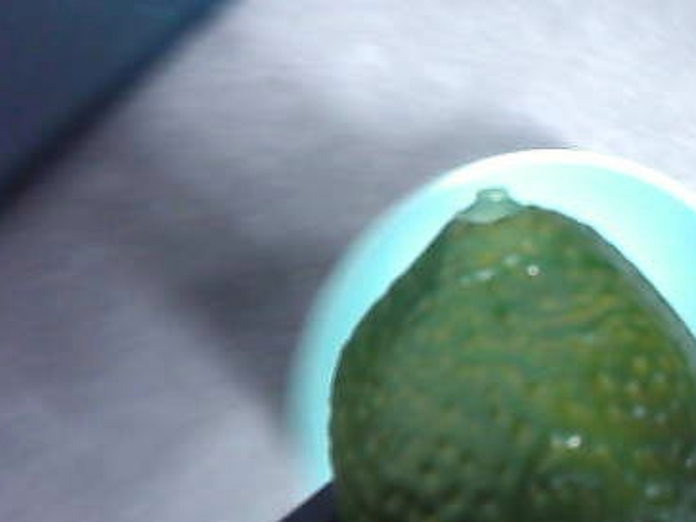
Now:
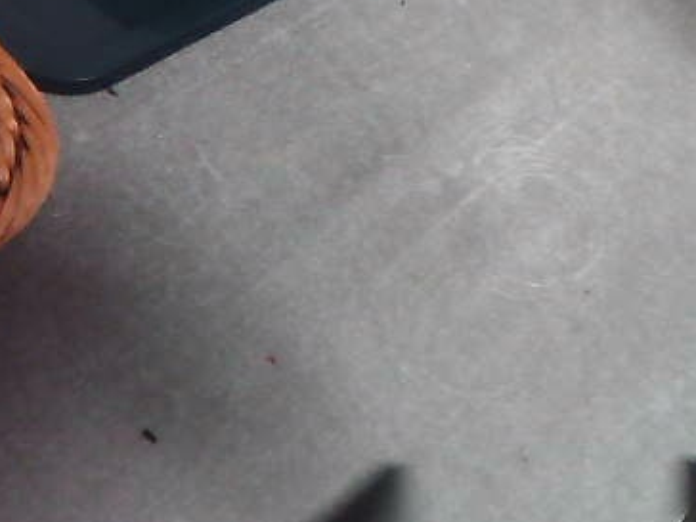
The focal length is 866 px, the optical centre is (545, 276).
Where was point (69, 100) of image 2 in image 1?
out of view
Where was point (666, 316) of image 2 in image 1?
hidden
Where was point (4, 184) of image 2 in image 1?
out of view
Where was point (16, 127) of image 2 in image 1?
out of view
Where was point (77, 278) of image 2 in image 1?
out of view
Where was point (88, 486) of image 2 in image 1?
out of view
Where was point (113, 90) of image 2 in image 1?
out of view
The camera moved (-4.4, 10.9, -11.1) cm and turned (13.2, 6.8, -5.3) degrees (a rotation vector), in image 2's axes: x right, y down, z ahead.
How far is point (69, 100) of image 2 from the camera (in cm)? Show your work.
Same point in image 1: out of view, so can't triangulate
Estimated depth ~ 29.7 cm
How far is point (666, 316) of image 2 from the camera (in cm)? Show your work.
Same point in image 1: hidden, so can't triangulate
Estimated depth ~ 36.0 cm
